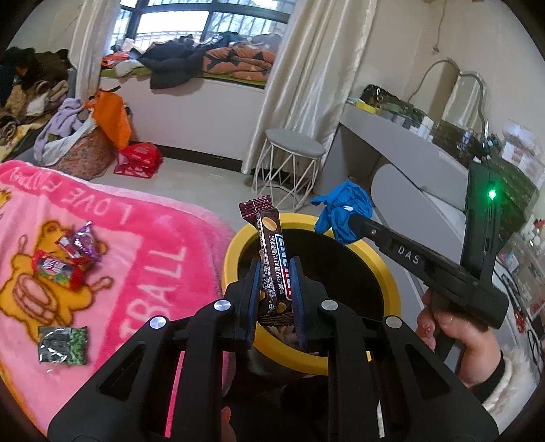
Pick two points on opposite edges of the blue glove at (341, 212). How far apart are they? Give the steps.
Actual size: about 6.1 cm
Opposite edges: (330, 192), (356, 240)
Size in the image = sqrt((356 - 330)^2 + (240 - 192)^2) = 55 px
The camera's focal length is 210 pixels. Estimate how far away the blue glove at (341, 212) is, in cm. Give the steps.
Distance from the camera = focal length * actual size / size in the image = 210 * 6.1 / 55 = 23.3 cm
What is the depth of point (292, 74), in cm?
101.4
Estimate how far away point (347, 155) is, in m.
1.383
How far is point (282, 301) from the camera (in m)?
0.106
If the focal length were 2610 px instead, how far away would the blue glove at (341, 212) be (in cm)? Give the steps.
Distance from the camera = focal length * actual size / size in the image = 2610 * 6.1 / 55 = 289.5 cm
